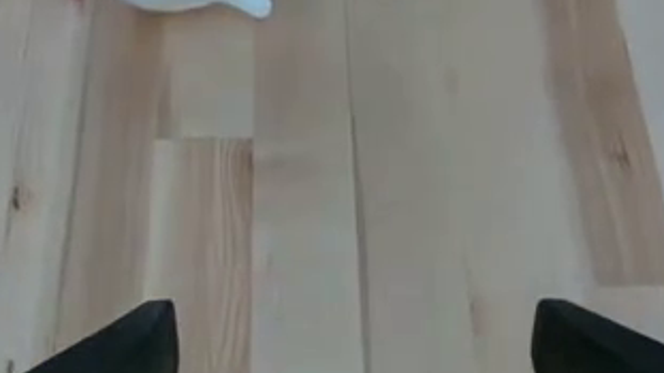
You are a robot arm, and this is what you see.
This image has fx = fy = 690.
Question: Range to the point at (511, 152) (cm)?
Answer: 30.9 cm

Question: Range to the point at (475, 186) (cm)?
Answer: 30.1 cm

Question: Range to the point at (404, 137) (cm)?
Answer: 31.0 cm

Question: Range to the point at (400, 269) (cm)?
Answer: 28.3 cm

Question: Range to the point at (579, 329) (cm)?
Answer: 9.4 cm

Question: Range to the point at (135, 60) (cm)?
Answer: 32.1 cm

